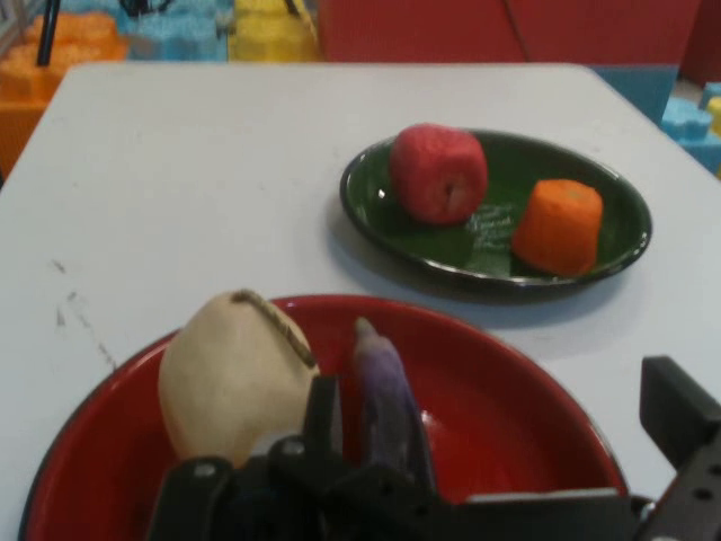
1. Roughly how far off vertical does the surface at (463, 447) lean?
About 84 degrees
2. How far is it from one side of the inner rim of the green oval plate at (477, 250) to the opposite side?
About 20.3 cm
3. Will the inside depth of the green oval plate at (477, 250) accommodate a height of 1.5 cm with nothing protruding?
Yes
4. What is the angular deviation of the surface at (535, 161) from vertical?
About 49 degrees
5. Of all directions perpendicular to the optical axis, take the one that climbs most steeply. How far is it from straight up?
About 36 degrees
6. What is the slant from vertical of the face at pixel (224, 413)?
About 34 degrees
